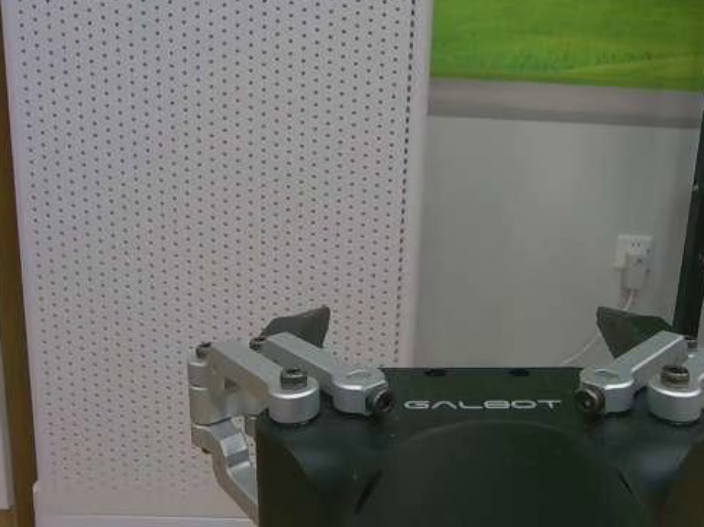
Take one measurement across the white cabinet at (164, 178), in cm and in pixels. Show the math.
Actual size ≈ 54.3 cm
Endpoints: (16, 178), (422, 178)
Size in pixels = 422 - 16 = 406 px
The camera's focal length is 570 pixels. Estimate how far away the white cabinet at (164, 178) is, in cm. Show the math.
Depth = focal length * actual size / size in pixels = 570 * 54.3 / 406 = 76.2 cm
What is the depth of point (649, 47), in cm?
126.4
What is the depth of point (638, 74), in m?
1.275
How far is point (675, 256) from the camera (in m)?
1.360
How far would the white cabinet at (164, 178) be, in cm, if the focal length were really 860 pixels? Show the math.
Depth = focal length * actual size / size in pixels = 860 * 54.3 / 406 = 115.0 cm
